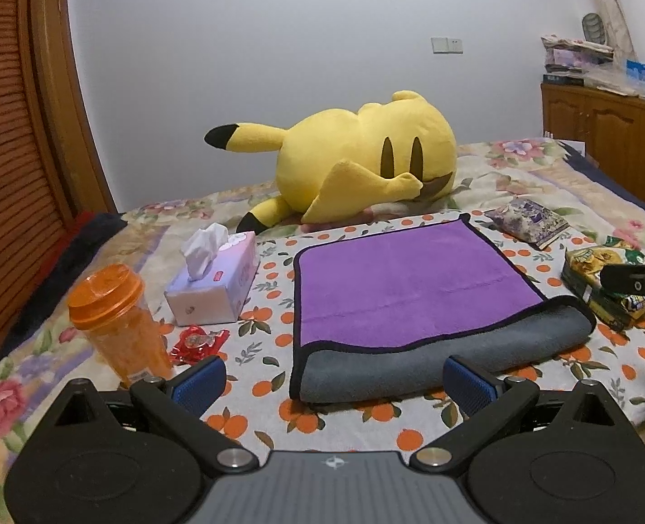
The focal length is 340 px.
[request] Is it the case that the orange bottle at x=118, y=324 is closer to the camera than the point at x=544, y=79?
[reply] Yes.
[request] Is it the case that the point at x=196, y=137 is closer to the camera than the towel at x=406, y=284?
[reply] No.
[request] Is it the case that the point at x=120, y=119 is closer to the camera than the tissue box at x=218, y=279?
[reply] No.
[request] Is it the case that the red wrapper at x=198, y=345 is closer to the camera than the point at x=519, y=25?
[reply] Yes.
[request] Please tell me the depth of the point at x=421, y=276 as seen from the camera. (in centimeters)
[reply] Maybe 42 cm.
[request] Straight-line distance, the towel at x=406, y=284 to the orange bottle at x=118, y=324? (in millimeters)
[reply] Around 327 mm, point to point.
